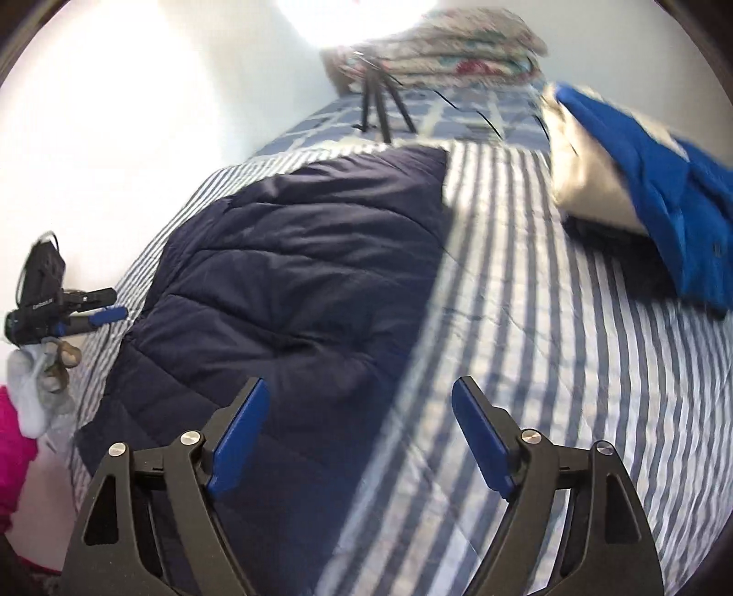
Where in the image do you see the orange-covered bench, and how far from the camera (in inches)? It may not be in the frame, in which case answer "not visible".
not visible
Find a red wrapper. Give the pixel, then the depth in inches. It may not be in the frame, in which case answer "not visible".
not visible
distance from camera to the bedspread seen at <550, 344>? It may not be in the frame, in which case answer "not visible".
6.0 inches
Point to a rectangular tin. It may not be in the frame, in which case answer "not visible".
not visible
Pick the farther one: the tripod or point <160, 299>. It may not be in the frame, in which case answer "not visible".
the tripod
